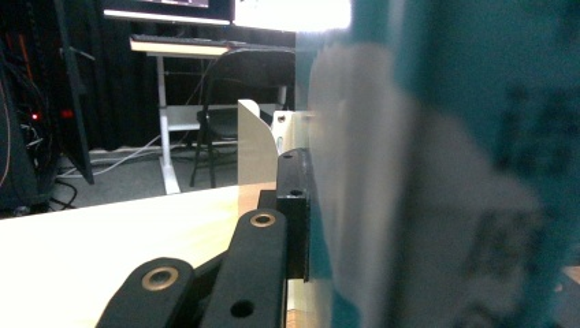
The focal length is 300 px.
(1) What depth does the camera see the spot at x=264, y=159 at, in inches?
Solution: ~10.1 inches.
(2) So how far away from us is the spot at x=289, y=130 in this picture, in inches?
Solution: ~14.1 inches.
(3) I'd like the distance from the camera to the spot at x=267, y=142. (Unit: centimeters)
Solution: ~24.5 centimeters.
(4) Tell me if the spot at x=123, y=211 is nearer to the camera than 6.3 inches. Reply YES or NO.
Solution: NO.
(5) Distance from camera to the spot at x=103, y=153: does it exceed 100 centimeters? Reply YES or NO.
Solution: YES.
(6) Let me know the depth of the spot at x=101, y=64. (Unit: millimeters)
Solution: ~1682 millimeters.
